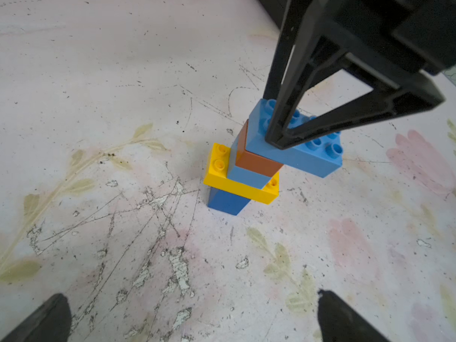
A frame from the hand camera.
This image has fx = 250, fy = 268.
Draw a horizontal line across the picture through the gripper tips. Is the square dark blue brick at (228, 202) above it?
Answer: Yes.
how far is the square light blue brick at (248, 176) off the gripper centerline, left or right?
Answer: Right by 44 mm.
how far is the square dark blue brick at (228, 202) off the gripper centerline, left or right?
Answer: Right by 33 mm.
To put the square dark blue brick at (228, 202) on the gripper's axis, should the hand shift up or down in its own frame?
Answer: Down.
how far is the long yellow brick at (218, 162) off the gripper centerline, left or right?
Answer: Right by 21 mm.
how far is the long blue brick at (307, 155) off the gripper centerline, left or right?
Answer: Right by 76 mm.
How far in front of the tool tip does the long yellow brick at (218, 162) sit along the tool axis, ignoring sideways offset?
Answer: About 132 mm.
